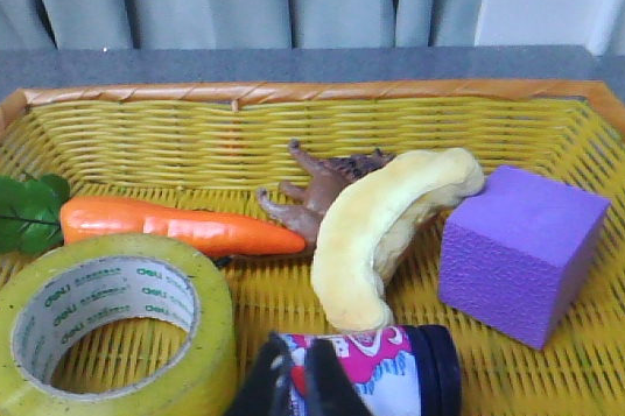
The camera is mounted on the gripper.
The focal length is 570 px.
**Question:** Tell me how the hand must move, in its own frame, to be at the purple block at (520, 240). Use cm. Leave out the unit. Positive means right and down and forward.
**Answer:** (11.1, 3.1, 15.2)

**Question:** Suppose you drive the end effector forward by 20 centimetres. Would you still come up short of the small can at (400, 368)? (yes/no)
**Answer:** no

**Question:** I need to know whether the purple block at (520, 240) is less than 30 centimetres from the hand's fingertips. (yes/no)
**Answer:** yes

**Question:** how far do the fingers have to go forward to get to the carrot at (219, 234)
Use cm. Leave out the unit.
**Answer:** 20.6

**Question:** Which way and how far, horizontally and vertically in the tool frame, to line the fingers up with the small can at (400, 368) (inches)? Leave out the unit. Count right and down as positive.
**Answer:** (1.8, 2.7)

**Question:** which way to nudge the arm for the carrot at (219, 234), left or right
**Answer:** left

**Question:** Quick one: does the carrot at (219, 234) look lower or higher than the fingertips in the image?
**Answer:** higher

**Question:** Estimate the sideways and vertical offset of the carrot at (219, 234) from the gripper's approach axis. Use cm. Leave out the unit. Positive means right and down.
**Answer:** (-3.8, 4.9)

